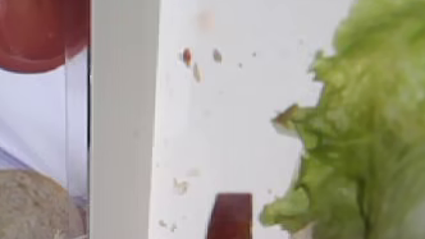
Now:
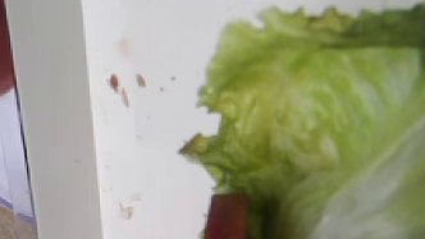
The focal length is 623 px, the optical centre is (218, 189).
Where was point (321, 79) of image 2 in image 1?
out of view
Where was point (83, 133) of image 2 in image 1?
[145, 107]
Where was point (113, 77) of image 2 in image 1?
[186, 51]
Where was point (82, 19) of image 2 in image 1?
out of view
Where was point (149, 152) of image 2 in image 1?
[215, 128]
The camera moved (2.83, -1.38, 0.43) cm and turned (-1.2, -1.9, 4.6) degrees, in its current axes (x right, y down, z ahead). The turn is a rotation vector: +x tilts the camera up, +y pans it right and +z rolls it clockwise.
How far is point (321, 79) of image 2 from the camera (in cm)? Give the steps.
Same point in image 1: out of view, so can't triangulate
Depth ~ 13.1 cm
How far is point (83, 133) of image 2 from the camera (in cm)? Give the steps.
Same point in image 1: (145, 107)
Lens distortion: small
Corrected for the turn = (145, 107) rotated by (1.2, 1.9, -4.6) degrees = (159, 99)
Parallax in x = 159 - 83 = 76 px
Pixels from centre = 159 - 218 = -59 px
Depth = (focal length * move right - pixels from centre * move ahead) / parallax = (623 * 2.83 - (-59) * 0.43) / 76 = (1763.09 - (-25.37)) / 76 = 1788.46 / 76 = 23.5 cm
